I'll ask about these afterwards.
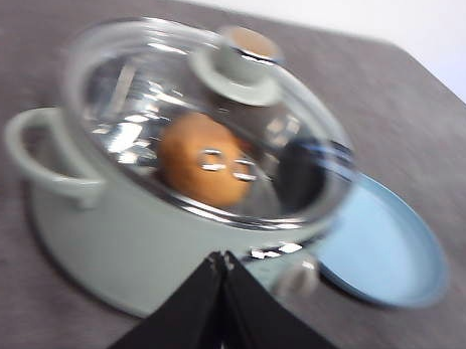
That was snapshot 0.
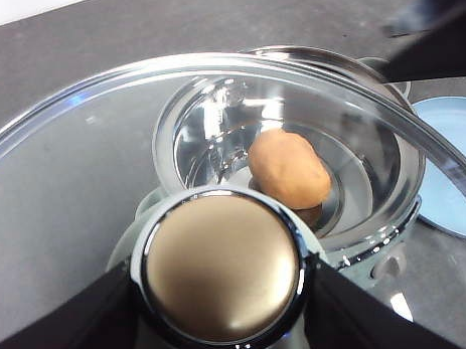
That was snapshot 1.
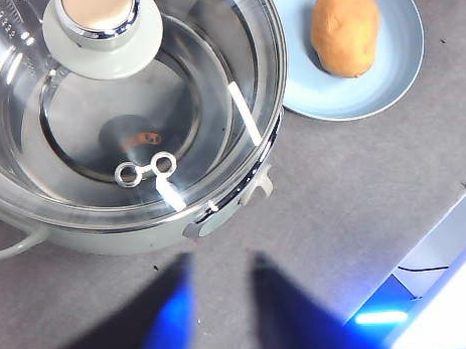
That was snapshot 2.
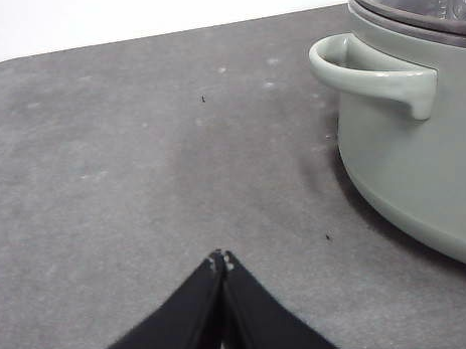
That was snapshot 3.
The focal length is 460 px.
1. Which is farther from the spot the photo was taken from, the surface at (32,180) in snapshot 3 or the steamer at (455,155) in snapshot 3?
surface at (32,180) in snapshot 3
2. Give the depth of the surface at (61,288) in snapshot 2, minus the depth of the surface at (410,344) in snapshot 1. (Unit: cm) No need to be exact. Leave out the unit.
32
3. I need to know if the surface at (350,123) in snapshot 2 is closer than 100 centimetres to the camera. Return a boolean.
True
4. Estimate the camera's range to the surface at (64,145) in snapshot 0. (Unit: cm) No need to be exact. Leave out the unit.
29
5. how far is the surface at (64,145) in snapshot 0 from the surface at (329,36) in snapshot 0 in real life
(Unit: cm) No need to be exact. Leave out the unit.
87
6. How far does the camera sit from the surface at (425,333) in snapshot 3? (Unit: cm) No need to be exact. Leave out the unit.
24
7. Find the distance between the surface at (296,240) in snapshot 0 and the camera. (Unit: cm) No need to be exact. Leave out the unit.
30
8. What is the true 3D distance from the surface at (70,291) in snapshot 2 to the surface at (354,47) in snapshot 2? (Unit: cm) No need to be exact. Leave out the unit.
34
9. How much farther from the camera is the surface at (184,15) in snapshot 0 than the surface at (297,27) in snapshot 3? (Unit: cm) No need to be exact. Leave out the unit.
12
